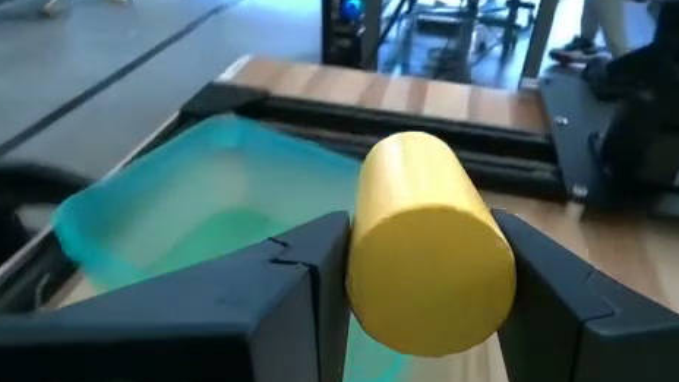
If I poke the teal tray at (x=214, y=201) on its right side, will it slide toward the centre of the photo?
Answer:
No
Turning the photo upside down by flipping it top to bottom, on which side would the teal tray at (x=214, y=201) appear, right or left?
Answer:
Left
